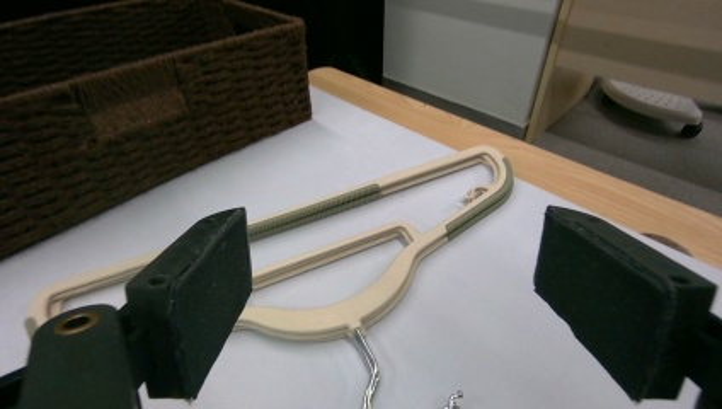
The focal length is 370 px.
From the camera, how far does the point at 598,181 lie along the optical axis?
0.377m

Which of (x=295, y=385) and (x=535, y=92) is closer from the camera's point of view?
(x=295, y=385)

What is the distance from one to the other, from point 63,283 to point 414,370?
27.5 centimetres

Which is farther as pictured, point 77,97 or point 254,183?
point 254,183

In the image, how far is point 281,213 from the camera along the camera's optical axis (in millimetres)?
324

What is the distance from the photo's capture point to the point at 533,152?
42.1cm

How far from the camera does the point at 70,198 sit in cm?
32.0

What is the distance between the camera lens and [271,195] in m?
0.358

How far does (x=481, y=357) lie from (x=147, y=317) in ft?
0.703

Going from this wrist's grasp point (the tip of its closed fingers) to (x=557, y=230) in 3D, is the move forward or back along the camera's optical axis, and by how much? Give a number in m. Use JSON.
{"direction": "back", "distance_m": 0.021}

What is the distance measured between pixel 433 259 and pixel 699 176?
1.474 meters

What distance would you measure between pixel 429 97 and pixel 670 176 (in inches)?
36.61

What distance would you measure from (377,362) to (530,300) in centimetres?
11.6

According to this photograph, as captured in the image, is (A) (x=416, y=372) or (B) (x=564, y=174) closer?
(A) (x=416, y=372)

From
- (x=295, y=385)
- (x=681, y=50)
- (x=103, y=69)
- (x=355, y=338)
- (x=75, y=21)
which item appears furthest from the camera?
(x=681, y=50)

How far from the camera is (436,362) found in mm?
230

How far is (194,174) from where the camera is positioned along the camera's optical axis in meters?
0.389

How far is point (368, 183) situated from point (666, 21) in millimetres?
1175

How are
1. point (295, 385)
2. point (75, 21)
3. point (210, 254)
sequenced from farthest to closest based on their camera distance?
point (75, 21) → point (295, 385) → point (210, 254)

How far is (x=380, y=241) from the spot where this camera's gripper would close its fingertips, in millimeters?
196

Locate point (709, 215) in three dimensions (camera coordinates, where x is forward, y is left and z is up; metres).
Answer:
(0.333, -0.317, -0.009)

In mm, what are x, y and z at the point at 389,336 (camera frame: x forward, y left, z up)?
(244, -19, -87)

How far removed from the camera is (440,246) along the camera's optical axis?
0.299 metres

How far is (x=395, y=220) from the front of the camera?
1.059ft

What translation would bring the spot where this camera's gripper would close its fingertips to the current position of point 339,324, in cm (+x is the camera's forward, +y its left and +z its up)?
(13.5, 2.2, -7.2)

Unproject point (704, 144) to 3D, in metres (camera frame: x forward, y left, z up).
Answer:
(1.387, -1.302, 0.232)

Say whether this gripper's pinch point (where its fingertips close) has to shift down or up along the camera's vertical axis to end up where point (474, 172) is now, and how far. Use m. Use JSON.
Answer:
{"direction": "up", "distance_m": 0.041}
